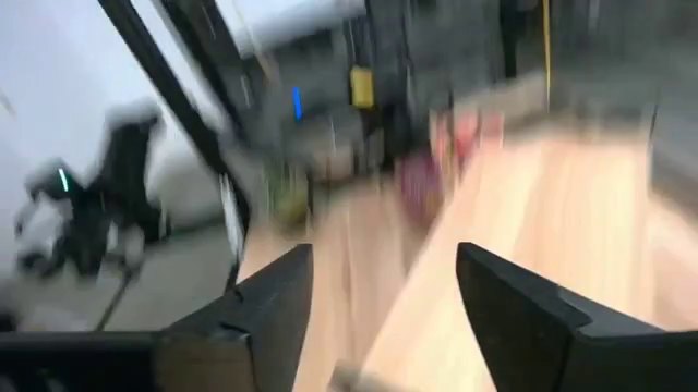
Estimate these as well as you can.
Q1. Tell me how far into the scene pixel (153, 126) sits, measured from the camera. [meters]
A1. Approximately 0.729 m.

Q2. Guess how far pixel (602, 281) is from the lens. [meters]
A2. It's about 0.282 m away.

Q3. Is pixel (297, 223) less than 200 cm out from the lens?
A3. yes

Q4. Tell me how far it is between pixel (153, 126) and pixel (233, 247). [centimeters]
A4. Around 30.2 cm.

